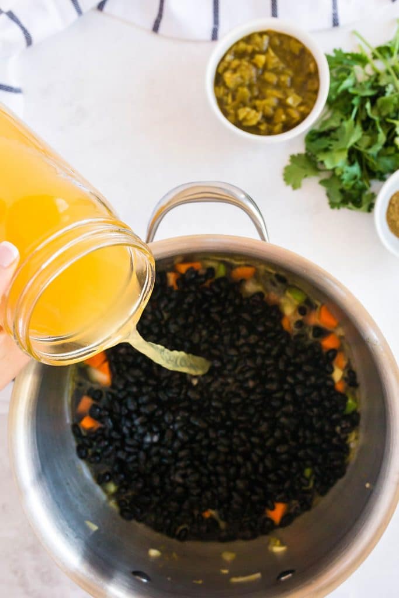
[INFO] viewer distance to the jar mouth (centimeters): 44.5
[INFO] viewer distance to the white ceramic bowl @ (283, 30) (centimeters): 61.1
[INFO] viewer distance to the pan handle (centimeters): 56.0
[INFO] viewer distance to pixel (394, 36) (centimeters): 63.7
